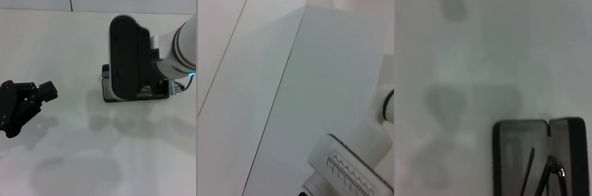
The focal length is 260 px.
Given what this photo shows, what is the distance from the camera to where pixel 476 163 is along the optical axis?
0.852 ft

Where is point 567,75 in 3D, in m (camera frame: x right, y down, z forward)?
(0.094, -0.028, 0.337)

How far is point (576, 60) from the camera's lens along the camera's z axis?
35.0 cm

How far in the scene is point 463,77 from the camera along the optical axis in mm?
264

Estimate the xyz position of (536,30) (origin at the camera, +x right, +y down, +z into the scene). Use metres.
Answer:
(0.053, -0.082, 0.323)

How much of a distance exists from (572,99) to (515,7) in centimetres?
13.4

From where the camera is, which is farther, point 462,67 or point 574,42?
point 574,42

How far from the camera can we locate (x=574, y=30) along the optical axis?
14.01 inches

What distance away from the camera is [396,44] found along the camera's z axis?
0.236m

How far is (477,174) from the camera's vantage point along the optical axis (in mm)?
259

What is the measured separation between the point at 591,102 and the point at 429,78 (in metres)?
0.218

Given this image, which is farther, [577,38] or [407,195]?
[577,38]

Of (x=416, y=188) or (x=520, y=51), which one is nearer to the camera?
(x=416, y=188)

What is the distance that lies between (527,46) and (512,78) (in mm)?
46

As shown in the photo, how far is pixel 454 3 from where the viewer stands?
0.272m

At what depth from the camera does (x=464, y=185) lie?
25.1 cm

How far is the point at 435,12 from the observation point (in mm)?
261

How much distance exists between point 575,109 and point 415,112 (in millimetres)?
202

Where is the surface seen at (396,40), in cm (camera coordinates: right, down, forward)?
(-8.8, -5.2, 23.7)

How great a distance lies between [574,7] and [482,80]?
183mm

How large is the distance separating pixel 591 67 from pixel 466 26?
186mm
